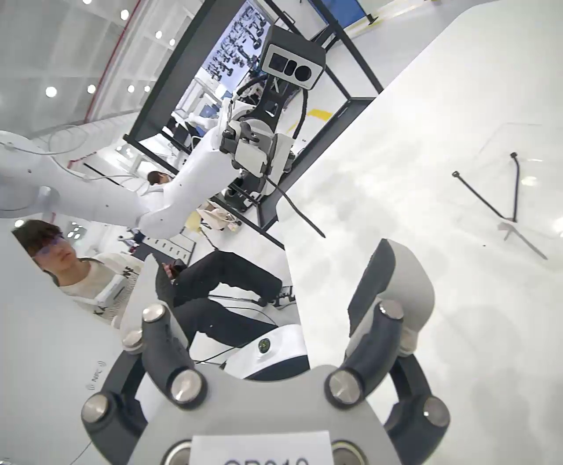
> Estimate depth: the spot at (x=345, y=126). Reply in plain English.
In this image, the depth of the spot at (x=345, y=126) is roughly 87.5 centimeters.
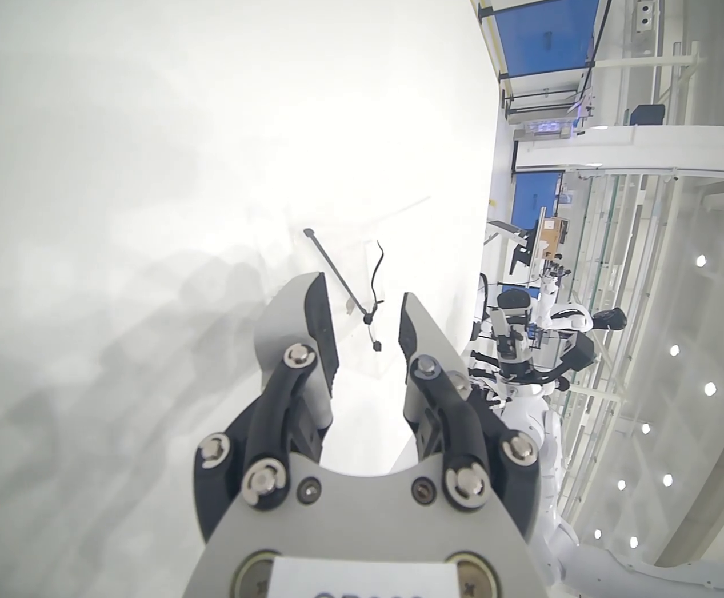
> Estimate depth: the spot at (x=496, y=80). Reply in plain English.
In this image, the depth of the spot at (x=496, y=80) is roughly 51.2 centimeters.
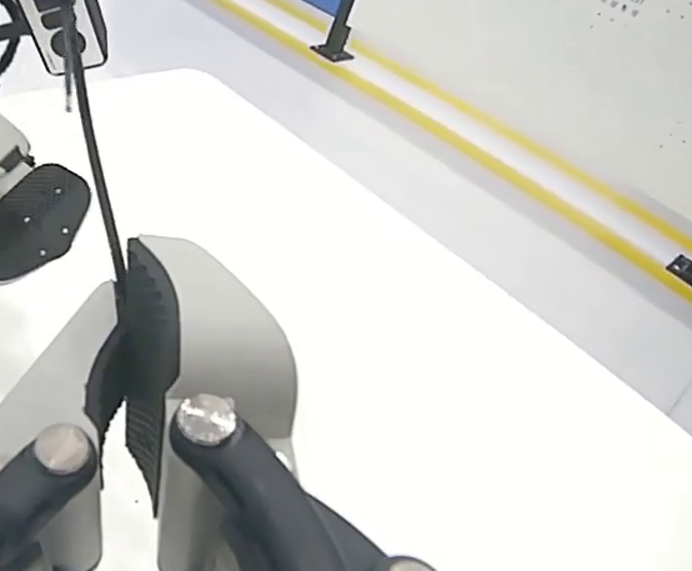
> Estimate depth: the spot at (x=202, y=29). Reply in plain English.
In this image, the depth of the spot at (x=202, y=29) is roughly 189.5 centimeters.
